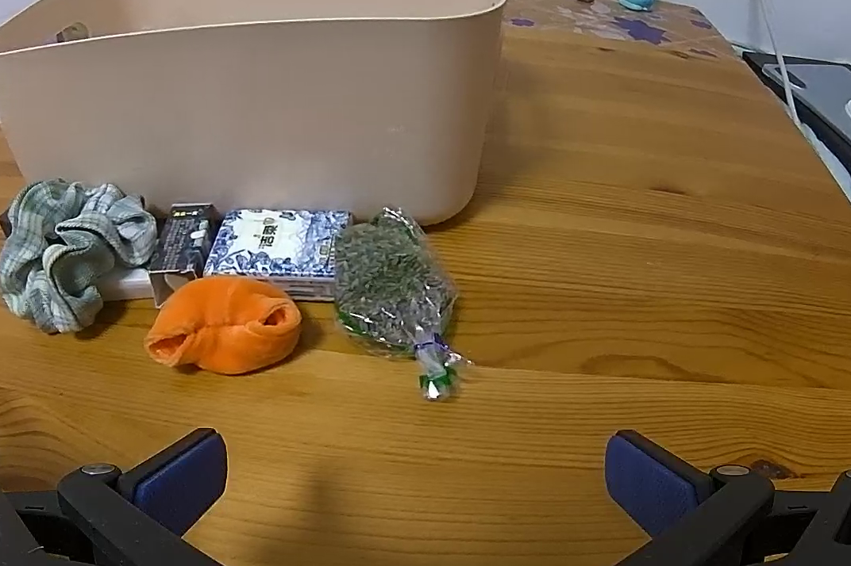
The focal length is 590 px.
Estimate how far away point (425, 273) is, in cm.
25.3
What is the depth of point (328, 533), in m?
0.193
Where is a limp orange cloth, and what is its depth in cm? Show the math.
Position in the image: (226, 332)
Edges: (217, 373), (231, 275)
Apparent size = √((231 − 217)² + (373 − 275)²) = 99 px
True size ≈ 4.1 cm
Distance = focal length × true size ÷ apparent size = 590 × 4.1 ÷ 99 = 24.4 cm
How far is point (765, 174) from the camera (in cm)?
36.9
